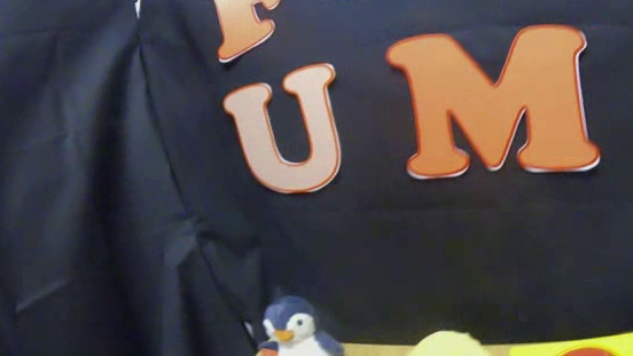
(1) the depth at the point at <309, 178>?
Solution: 34.1 inches
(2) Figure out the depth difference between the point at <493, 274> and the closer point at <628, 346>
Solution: 11.1 inches
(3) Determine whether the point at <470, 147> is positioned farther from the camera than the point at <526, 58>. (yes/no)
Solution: yes
